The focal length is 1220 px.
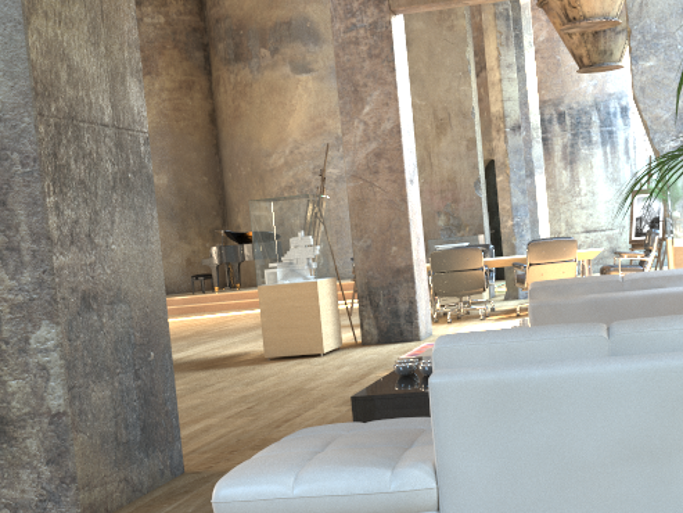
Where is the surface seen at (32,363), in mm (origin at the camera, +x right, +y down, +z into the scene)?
(-1215, 425, 4832)

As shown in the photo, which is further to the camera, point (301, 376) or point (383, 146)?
point (383, 146)

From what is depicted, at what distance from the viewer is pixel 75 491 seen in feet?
15.8

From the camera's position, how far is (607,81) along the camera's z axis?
24988 millimetres

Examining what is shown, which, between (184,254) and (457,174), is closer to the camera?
(457,174)

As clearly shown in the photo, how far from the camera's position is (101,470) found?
5.02 m

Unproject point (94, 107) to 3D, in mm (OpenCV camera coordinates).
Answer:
(-1057, -636, 5320)

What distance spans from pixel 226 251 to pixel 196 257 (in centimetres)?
306

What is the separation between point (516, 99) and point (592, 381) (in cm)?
1514

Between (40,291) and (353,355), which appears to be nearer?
(40,291)

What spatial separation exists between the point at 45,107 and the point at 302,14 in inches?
863

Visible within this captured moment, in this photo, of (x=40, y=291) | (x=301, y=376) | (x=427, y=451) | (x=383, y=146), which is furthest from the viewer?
(x=383, y=146)

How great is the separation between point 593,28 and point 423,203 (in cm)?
408

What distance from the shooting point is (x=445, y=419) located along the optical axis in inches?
137

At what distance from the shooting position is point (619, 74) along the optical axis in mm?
25021

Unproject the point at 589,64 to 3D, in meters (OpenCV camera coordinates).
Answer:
(4.23, -3.26, 20.78)

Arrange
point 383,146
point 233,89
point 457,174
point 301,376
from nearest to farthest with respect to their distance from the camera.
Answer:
point 301,376 → point 383,146 → point 457,174 → point 233,89

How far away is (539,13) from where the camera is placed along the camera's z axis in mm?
25143

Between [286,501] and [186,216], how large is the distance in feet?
80.9

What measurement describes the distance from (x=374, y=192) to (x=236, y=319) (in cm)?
833

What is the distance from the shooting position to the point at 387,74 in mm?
12280

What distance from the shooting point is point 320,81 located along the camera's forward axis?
2631cm

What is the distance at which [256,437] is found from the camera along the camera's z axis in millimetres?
6800
